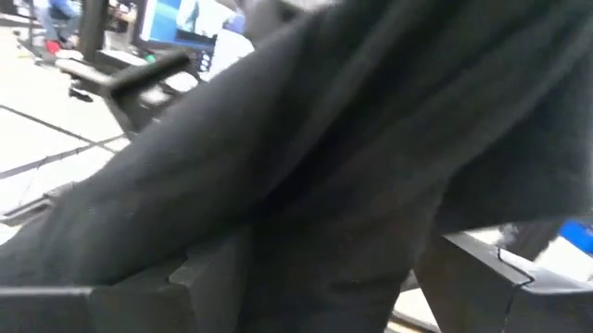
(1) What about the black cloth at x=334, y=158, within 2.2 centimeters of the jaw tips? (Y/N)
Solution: N
